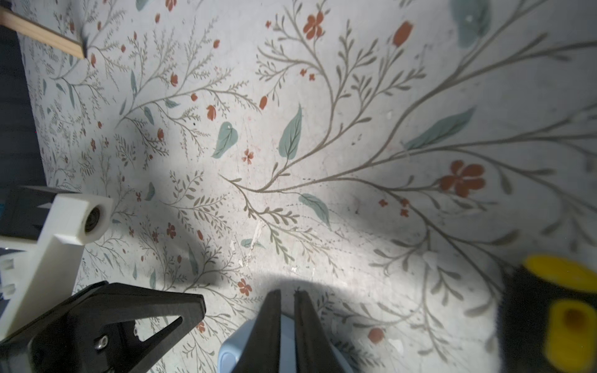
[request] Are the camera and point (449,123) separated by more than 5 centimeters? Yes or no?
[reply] yes
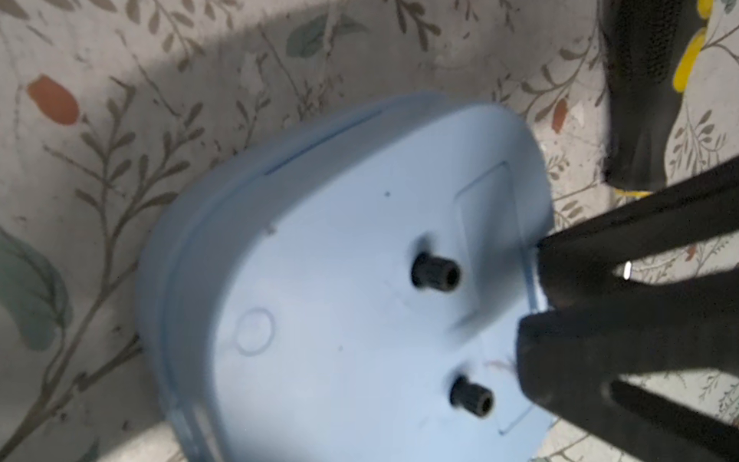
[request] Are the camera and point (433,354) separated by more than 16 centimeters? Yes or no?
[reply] no
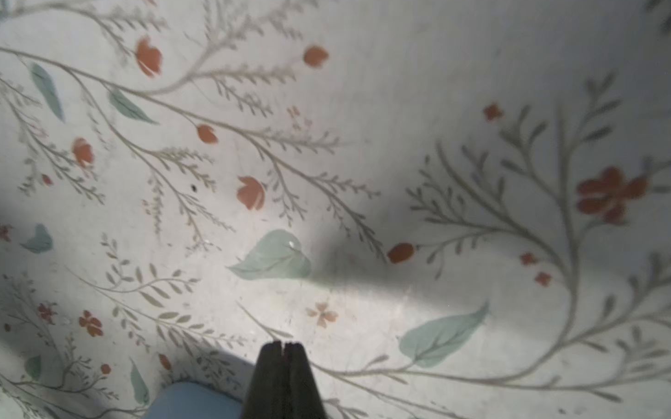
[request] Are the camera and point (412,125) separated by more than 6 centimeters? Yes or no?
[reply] yes
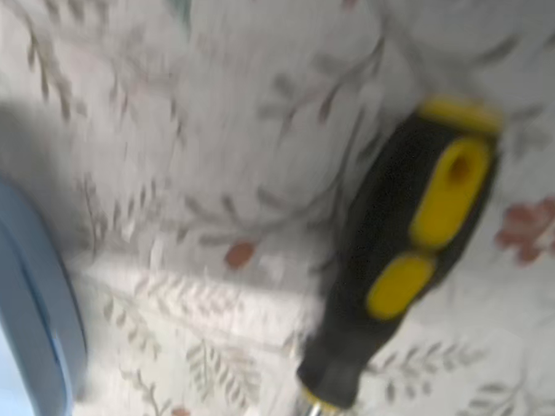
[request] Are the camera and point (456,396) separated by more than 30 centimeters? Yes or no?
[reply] no
